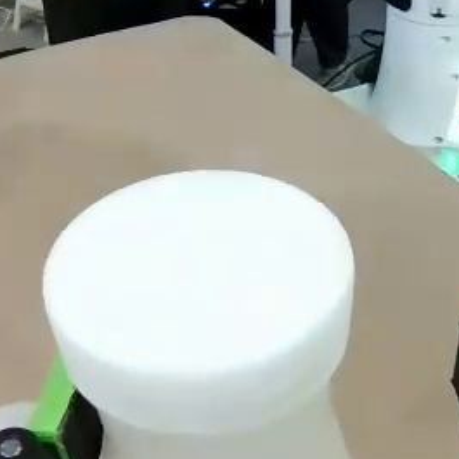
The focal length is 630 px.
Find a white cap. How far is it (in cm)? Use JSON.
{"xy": [198, 290], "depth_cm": 10.0}
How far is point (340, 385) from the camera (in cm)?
27.6
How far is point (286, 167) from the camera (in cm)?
44.3
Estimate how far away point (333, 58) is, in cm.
251.3
